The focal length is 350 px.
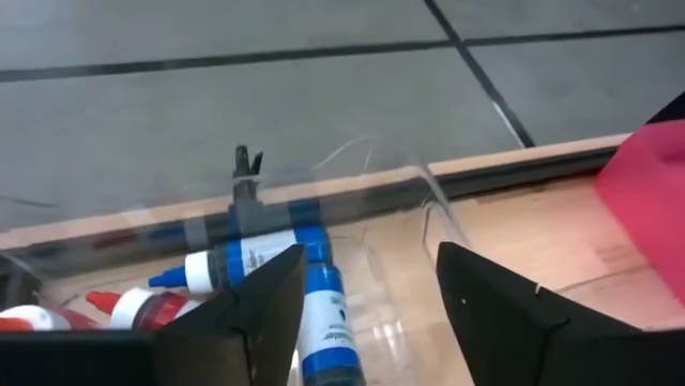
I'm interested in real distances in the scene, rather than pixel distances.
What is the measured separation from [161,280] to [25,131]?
1.709 metres

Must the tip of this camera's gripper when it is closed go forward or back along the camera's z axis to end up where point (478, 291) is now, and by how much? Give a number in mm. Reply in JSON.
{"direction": "back", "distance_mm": 29}

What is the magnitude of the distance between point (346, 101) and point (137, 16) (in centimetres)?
128.7

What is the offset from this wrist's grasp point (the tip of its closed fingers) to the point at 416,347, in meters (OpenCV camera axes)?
(0.041, 0.088, 0.135)

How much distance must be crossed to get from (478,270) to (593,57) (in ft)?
8.951

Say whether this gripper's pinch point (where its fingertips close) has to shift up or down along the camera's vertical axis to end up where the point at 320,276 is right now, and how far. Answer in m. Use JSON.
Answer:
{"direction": "down", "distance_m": 0.028}

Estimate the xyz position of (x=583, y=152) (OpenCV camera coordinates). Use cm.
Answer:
(24.4, -4.5, 35.1)

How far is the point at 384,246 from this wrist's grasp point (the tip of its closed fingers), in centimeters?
17.8

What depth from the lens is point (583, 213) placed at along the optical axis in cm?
33.0

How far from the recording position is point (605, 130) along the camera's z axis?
176.7 cm

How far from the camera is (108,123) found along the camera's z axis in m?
1.474

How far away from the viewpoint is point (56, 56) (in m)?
1.662

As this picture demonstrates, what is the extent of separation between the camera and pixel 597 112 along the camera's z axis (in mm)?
1847

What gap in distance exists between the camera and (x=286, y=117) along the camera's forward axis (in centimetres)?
159.7

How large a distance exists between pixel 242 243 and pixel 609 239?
0.325m

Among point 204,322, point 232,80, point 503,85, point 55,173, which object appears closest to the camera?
point 204,322

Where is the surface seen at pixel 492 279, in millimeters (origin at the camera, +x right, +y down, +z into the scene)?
(34, 19, 78)

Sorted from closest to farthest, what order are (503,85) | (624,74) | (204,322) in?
(204,322), (503,85), (624,74)

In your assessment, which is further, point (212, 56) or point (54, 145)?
point (212, 56)

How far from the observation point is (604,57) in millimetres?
2170

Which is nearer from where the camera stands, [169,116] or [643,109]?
[169,116]

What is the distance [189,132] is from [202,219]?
139.0 centimetres

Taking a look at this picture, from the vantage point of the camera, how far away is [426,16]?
86.82 inches

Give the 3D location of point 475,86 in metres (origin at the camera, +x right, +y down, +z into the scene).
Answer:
(0.706, -0.596, 1.864)

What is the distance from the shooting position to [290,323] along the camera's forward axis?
84 mm

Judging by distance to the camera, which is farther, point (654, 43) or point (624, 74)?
point (654, 43)

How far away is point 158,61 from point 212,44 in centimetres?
28.7
